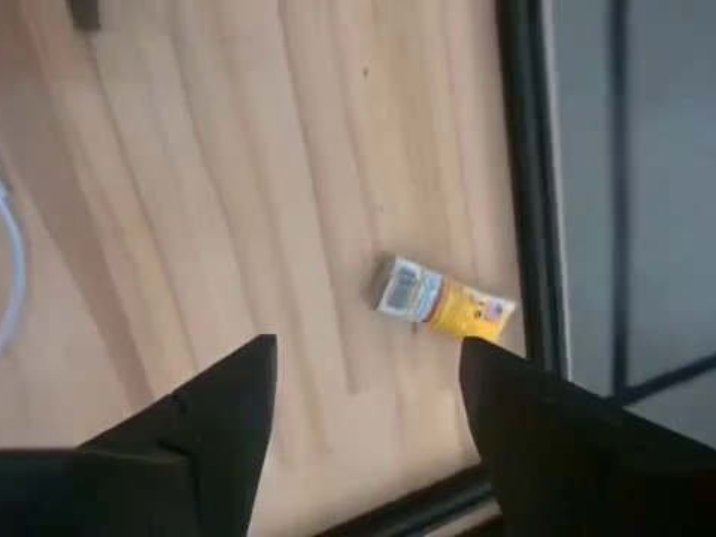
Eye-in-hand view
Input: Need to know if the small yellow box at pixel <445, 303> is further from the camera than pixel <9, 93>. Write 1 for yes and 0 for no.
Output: 1
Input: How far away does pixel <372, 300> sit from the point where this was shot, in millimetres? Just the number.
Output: 298
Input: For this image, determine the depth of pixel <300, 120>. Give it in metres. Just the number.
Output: 0.265
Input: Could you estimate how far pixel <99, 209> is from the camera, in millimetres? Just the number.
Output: 235
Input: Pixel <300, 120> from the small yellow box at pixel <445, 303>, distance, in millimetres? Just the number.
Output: 138
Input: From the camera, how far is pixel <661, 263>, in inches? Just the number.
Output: 15.9
